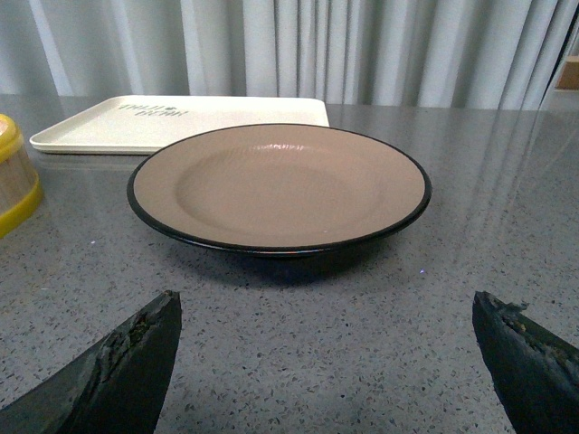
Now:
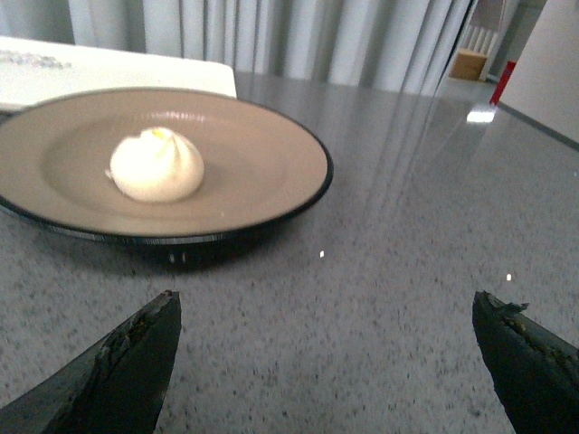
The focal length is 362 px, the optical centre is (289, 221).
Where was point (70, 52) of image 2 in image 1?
[186, 102]
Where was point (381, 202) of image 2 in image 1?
[483, 221]
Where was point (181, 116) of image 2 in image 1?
[282, 147]
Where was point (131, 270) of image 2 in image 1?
[245, 282]
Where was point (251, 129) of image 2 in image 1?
[346, 155]
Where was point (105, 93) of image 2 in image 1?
[220, 131]
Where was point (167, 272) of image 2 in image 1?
[276, 285]
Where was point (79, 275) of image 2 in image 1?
[203, 285]
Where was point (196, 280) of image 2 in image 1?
[302, 293]
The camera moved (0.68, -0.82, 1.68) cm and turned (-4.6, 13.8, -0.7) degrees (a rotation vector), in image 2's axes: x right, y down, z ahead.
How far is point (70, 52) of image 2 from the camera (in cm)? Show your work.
In image 1: (186, 102)
Lens distortion: small
Corrected for the turn = (186, 102) rotated by (4.6, -13.8, 0.7) degrees = (79, 52)
Shift in x = 79 - 70 = 9 px, too small to triangulate
Estimated depth ≈ 55.5 cm
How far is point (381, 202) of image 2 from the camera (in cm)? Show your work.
In image 1: (483, 221)
Lens distortion: small
Corrected for the turn = (483, 221) rotated by (4.6, -13.8, 0.7) degrees = (382, 195)
Shift in y = 195 - 202 = -7 px, too small to triangulate
Estimated depth ≈ 33.1 cm
